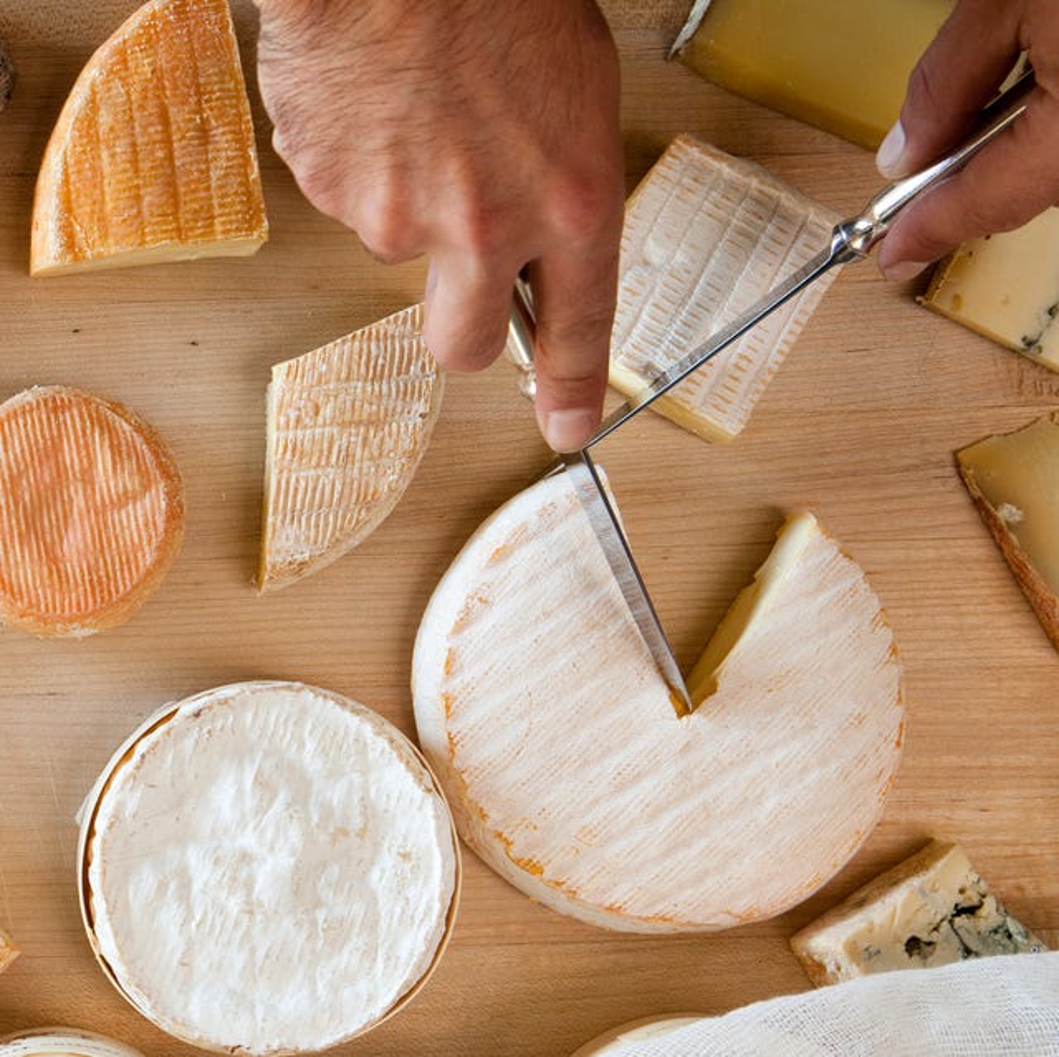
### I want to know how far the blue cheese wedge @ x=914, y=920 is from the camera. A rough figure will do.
580 millimetres

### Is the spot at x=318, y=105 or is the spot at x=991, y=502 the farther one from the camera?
the spot at x=991, y=502

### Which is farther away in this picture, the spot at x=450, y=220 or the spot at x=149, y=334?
the spot at x=149, y=334

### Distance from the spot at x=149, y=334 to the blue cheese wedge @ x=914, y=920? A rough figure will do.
281 millimetres

